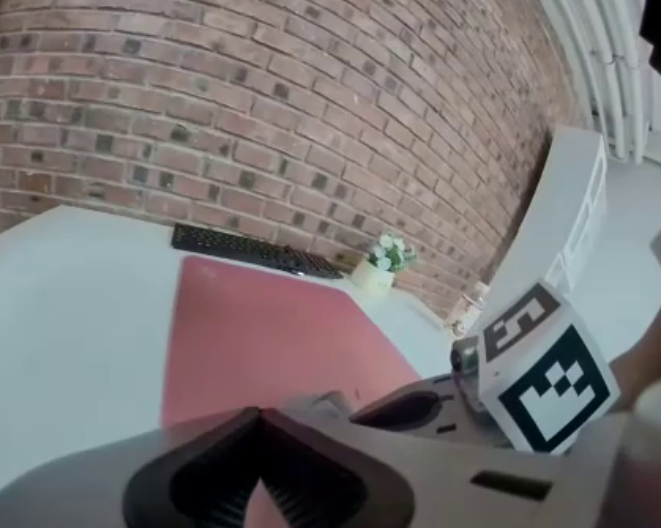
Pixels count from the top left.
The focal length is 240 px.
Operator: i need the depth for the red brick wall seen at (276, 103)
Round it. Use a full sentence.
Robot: As far as I can tell, the red brick wall seen at (276, 103) is 52 cm from the camera.
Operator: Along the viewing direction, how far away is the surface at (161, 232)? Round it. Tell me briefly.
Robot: The surface at (161, 232) sits 44 cm from the camera.
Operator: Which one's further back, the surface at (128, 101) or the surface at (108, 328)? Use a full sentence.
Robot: Of the surface at (128, 101) and the surface at (108, 328), the one sitting further away is the surface at (128, 101).
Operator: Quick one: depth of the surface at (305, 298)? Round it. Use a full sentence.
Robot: From the lens, the surface at (305, 298) is about 47 cm away.
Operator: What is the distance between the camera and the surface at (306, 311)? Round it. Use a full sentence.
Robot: Along the camera's viewing axis, the surface at (306, 311) is 42 cm out.
